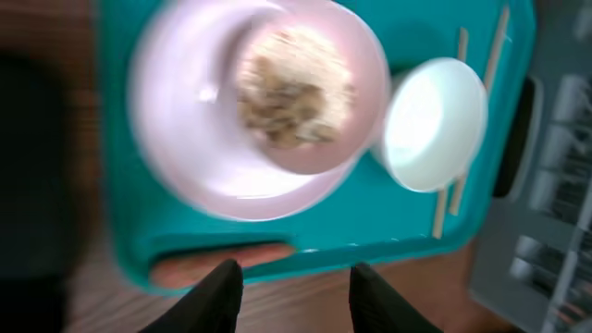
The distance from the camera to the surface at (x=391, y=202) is 33 centimeters.
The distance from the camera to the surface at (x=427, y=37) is 29 centimeters.
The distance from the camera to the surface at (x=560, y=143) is 32 centimeters.
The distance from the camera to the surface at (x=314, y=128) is 25 centimeters.
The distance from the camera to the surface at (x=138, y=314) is 26 centimeters.
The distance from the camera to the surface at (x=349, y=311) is 36 centimeters.
